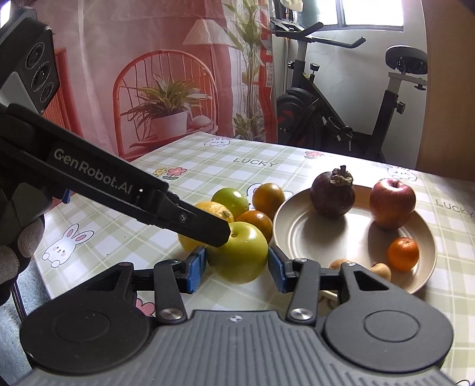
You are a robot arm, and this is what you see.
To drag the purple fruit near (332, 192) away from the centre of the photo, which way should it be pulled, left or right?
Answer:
right
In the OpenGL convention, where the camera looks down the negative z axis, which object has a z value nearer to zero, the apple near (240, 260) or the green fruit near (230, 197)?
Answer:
the apple
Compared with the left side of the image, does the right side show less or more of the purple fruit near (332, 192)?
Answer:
more
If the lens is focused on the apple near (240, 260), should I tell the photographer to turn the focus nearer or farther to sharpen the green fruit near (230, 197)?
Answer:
farther
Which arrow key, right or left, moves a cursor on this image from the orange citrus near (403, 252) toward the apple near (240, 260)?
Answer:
left
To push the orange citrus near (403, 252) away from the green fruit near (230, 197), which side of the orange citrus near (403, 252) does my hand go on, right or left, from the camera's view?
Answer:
left
